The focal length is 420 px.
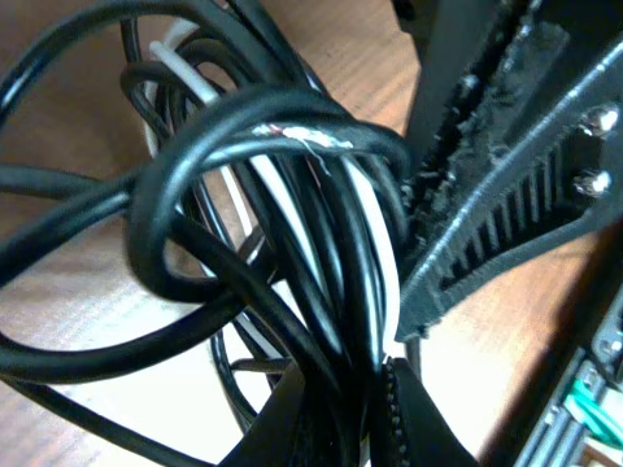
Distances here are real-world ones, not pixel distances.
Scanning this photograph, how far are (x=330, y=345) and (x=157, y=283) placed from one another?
3.2 centimetres

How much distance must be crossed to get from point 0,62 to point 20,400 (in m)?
0.13

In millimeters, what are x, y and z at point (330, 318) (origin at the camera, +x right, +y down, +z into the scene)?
(4, 16, 80)

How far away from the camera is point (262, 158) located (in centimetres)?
7.4

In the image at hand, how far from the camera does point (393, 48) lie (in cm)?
23.9

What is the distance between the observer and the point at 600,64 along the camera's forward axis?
66 mm

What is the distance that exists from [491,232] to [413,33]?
65mm

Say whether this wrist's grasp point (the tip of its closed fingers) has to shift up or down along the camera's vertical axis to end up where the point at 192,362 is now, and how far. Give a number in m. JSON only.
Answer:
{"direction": "down", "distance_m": 0.025}

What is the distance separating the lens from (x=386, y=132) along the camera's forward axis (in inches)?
3.13

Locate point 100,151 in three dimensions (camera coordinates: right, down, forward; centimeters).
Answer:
(-8.5, -3.4, 18.0)

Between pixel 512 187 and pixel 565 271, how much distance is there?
0.944 feet

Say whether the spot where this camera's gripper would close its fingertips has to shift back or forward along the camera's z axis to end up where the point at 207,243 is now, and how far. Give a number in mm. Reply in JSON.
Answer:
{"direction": "back", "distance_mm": 23}

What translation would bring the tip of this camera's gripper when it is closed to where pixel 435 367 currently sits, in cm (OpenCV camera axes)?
(7.0, 5.1, 16.5)

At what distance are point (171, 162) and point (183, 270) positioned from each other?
14.0 centimetres

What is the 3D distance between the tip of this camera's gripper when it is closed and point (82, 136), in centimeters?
14.8

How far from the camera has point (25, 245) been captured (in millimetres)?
64

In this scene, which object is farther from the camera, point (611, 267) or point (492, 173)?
point (611, 267)

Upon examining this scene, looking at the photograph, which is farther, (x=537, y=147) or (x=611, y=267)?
(x=611, y=267)

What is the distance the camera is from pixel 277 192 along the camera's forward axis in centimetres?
7.7

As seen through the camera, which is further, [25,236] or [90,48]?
[90,48]

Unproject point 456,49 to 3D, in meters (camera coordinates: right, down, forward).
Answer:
(0.030, -0.038, 0.084)

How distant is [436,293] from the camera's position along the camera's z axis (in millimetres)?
89

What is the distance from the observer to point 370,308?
3.12 inches

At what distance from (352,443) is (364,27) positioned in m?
0.21

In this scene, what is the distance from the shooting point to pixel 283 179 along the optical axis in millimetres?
78

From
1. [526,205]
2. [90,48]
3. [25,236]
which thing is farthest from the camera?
[90,48]

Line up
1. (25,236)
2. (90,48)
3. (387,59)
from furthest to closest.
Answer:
1. (387,59)
2. (90,48)
3. (25,236)
